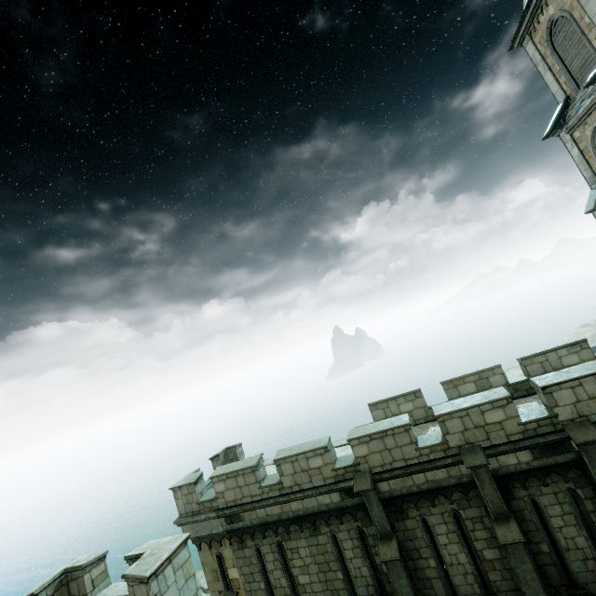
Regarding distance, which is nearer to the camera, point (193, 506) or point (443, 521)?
point (443, 521)

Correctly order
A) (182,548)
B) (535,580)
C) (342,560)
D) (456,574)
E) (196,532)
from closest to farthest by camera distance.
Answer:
1. (182,548)
2. (535,580)
3. (456,574)
4. (342,560)
5. (196,532)

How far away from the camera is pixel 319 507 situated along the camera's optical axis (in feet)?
34.4

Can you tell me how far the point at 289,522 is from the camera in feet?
36.2

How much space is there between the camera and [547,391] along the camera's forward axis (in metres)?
8.55

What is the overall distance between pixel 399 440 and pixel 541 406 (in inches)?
169

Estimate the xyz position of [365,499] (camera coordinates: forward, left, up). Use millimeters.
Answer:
(9930, -2250, -6718)

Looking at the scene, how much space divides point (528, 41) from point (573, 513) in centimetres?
2300

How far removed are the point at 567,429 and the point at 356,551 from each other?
772 cm

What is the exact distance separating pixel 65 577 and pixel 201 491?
552 centimetres

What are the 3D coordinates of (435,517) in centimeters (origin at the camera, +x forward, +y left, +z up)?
(952, -439, -700)

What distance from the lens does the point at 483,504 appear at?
29.9 ft

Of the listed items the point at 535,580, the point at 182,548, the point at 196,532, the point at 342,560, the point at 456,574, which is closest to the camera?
the point at 182,548

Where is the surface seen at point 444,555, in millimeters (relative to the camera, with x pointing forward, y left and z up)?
(9367, -4610, -8094)

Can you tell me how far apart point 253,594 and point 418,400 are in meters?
9.85

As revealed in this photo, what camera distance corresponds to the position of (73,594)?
23.9 ft

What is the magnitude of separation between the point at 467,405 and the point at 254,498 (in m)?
8.38

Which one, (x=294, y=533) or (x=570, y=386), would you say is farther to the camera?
(x=294, y=533)

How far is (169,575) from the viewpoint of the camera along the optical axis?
6301 millimetres

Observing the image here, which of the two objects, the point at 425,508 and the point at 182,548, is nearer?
the point at 182,548

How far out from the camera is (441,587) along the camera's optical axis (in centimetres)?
936

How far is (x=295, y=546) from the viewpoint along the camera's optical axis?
11.0 m

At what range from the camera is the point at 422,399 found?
1272 cm
